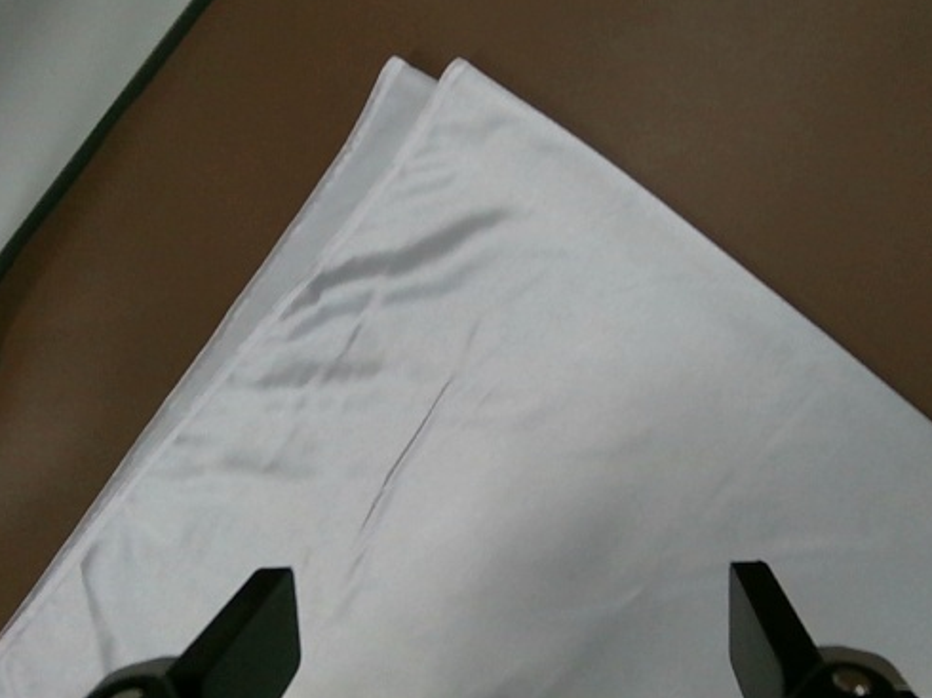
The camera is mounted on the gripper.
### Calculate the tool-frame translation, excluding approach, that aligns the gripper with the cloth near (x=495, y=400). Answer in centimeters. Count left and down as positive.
(+3.7, +5.1)

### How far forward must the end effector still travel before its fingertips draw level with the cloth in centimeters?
36.9

